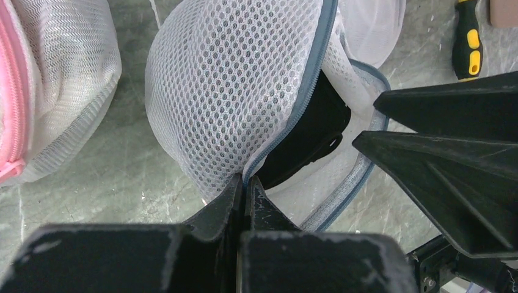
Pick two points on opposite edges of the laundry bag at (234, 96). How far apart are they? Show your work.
Physical size ≈ 16.6 cm
Edge pixels: (145, 84), (386, 119)
Size in pixels = √((386 - 145)² + (119 - 84)²) = 244 px
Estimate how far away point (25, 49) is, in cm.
10.2
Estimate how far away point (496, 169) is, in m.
0.099
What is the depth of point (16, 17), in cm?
9.8
